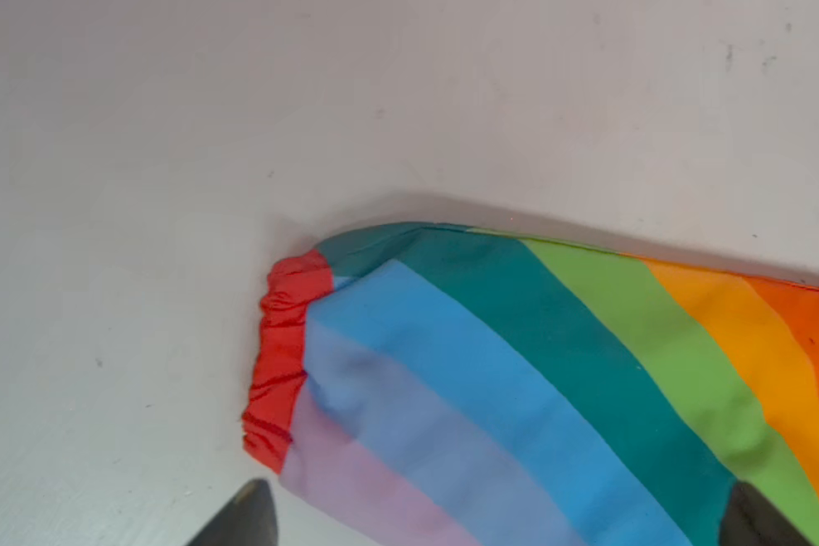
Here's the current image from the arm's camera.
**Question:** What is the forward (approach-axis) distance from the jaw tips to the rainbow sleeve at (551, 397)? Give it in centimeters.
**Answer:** 11.6 centimeters

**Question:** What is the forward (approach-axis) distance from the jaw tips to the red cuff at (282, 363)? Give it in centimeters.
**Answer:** 10.9 centimeters

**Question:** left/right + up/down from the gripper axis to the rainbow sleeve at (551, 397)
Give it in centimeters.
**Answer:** Right 2.8 centimeters and down 9.3 centimeters

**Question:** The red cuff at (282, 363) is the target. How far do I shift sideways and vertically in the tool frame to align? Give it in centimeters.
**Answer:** Left 8.2 centimeters and down 6.9 centimeters

